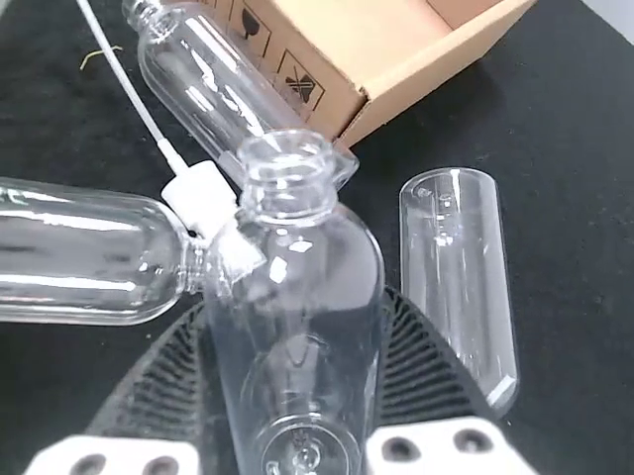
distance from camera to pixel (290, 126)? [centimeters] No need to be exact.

16 centimeters

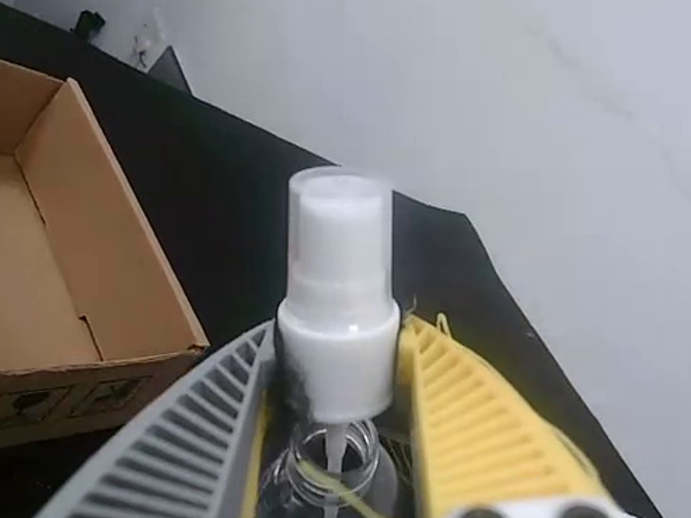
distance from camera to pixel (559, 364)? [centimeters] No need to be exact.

74 centimeters

